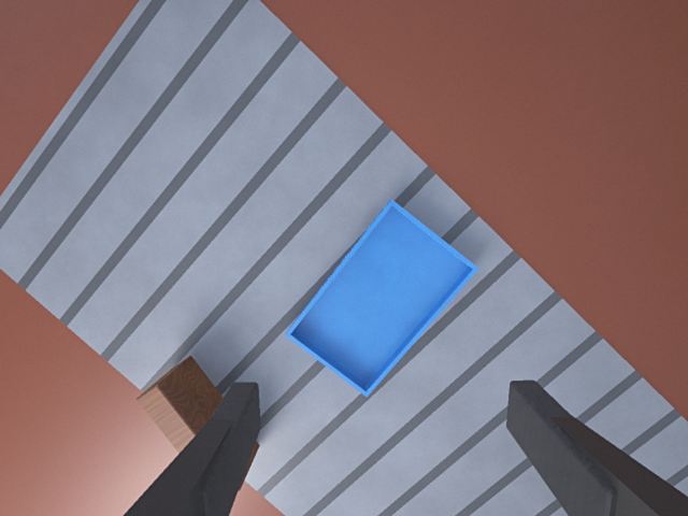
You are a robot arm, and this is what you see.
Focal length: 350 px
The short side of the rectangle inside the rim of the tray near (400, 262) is 0.071 m.
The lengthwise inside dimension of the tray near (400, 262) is 0.119 m.
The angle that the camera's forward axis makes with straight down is 10°.
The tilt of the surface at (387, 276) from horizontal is 0°.
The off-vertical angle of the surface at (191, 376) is 0°.
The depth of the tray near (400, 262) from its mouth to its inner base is 0.010 m.
